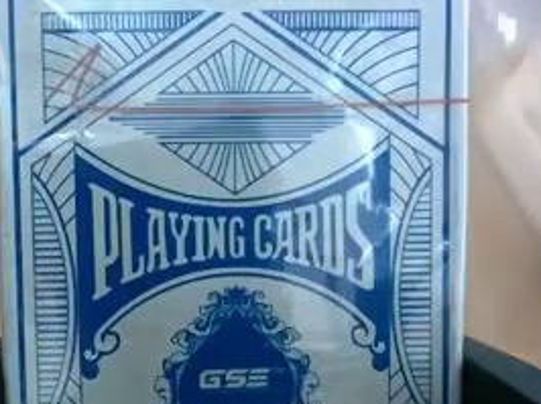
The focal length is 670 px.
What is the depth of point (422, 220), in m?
0.089
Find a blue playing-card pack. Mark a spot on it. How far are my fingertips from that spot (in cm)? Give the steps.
Where the fingertips would meet: pixel (242, 373), depth ≈ 10.9 cm
Blue playing-card pack: pixel (232, 94), depth ≈ 8.8 cm
Ahead = object depth - fingertip depth = 8.8 - 10.9 = -2.1 cm
Right of the fingertips ≈ -0.3 cm
Down from the fingertips ≈ -4.0 cm
Distance = sqrt(ahead^2 + right^2 + down^2) = sqrt((-2.1)^2 + (-0.3)^2 + (-4.0)^2) = 4.5 cm
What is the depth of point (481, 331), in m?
0.353
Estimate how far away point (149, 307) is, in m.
0.089
